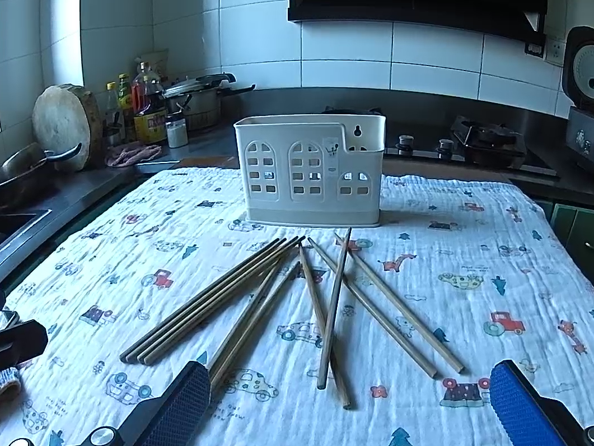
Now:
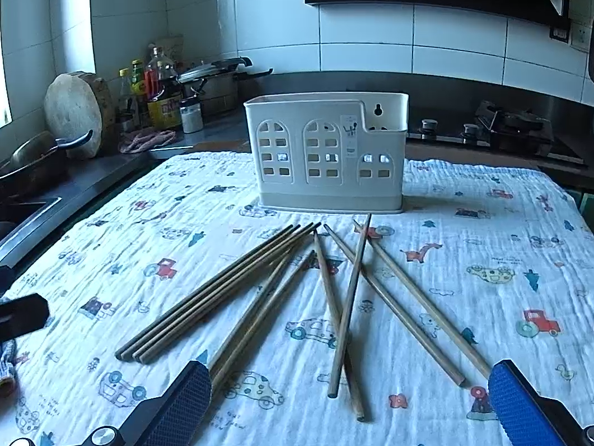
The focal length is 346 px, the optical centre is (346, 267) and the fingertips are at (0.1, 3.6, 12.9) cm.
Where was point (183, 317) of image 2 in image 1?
[181, 323]
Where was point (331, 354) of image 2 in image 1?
[318, 353]
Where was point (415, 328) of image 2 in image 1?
[392, 329]
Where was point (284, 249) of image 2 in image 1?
[272, 261]
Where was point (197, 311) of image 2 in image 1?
[195, 317]
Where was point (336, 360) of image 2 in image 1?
[323, 358]
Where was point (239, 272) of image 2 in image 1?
[232, 282]
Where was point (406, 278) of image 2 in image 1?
[383, 285]
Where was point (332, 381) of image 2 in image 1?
[320, 375]
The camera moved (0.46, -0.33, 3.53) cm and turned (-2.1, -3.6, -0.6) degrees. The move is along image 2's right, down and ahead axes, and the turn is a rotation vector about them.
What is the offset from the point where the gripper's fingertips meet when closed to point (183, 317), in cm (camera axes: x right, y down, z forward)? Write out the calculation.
Same point in image 1: (181, 323)
Lens distortion: noticeable, but triangulation still works here
Corrected for the turn = (181, 323) rotated by (2.1, 3.6, 0.6) degrees = (207, 307)
Disparity in x = 207 − 183 = 24 px
Pixels from centre = 207 − 346 = -139 px
Depth = (focal length × move right − pixels from centre × move ahead) ÷ disparity = (346 × 0.46 − (-139) × 3.53) ÷ 24 = (159.16 − (-490.67)) ÷ 24 = 649.83 ÷ 24 = 27.1 cm
Right of the camera ≈ -14.0 cm
Down from the camera ≈ 4.3 cm
From the fingertips = (right, down, depth) − fingertips = (-14.0, 4.3, 27.1) − (0.1, 3.6, 12.9) = (-14.1, 0.7, 14.2) cm
Is that point where the fingertips would close? no
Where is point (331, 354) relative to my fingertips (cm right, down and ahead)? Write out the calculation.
Same point in image 1: (318, 353)
Lens distortion: small
Corrected for the turn = (318, 353) rotated by (2.1, 3.6, 0.6) degrees = (339, 339)
Disparity in y = 339 − 354 = -15 px
Pixels from centre = 339 − 267 = 72 px
Depth = (focal length × move down − pixels from centre × move ahead) ÷ disparity = (346 × (-0.33) − 72 × 3.53) ÷ (-15) = (-114.18 − 254.16) ÷ (-15) = -368.34 ÷ (-15) = 24.6 cm
Right of the camera = (x − centre x) × depth ÷ focal length = (331 − 346) × 24.6 ÷ 346 = -1.1 cm
Down from the camera = (y − centre y) × depth ÷ focal length = (354 − 267) × 24.6 ÷ 346 = 6.2 cm
From the fingertips = (right, down, depth) − fingertips = (-1.1, 6.2, 24.6) − (0.1, 3.6, 12.9) = (-1.2, 2.6, 11.7) cm
Is that point where the fingertips would close? no
